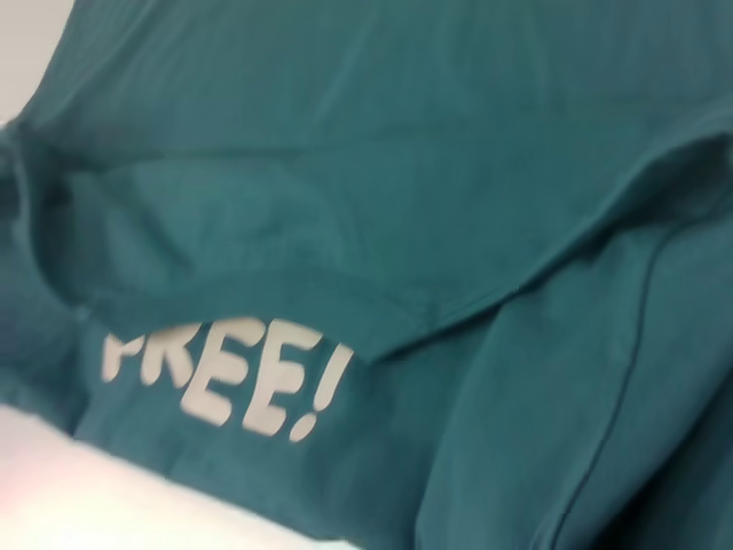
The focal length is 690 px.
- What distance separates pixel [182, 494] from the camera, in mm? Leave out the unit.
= 334
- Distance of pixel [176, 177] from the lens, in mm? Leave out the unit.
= 396
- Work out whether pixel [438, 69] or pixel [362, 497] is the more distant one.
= pixel [438, 69]
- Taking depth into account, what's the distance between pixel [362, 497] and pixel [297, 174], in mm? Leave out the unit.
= 157
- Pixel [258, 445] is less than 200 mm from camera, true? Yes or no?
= no
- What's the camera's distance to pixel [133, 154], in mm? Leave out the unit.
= 438
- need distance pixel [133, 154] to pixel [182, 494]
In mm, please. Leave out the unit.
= 217
